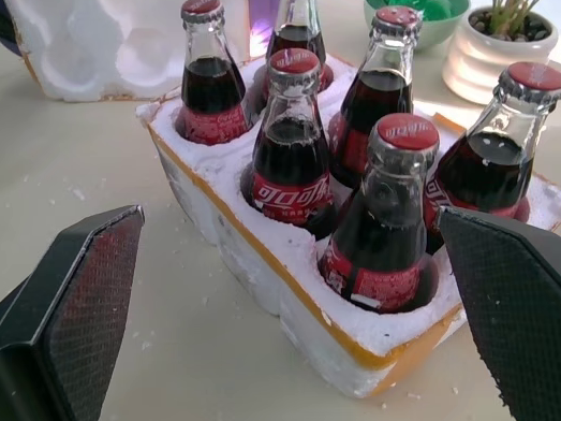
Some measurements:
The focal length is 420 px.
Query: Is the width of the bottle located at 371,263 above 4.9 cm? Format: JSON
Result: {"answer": false}
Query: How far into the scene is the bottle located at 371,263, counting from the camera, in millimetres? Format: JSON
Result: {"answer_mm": 200}
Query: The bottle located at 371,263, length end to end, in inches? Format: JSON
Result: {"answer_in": 3.7}
